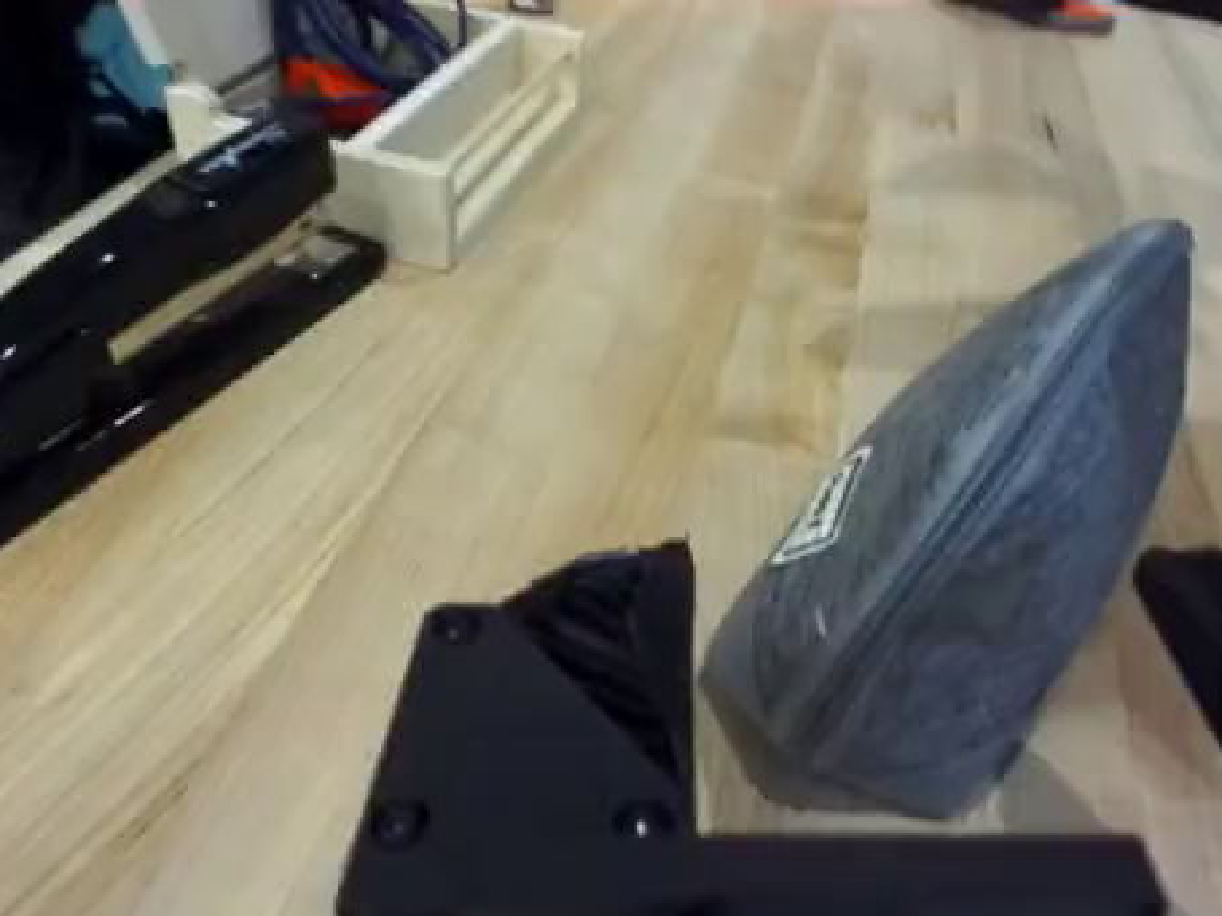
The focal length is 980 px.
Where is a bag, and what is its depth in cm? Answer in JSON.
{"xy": [960, 619], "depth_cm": 20.5}
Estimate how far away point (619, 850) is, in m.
0.12
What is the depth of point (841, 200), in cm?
49.3
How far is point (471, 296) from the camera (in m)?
0.39
